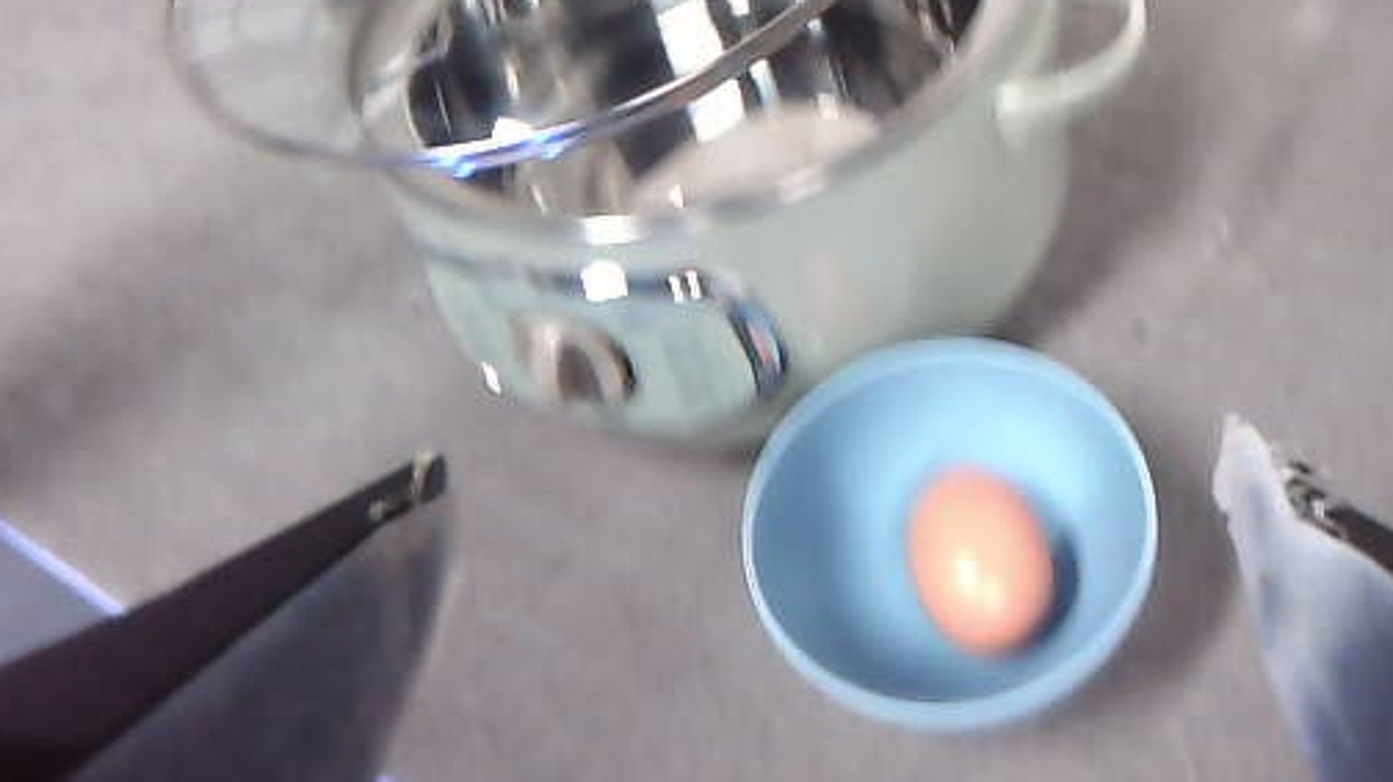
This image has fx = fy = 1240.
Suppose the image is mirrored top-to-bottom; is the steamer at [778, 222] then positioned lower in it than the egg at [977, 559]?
Yes
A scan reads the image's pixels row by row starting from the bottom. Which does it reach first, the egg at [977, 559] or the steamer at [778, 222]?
The egg
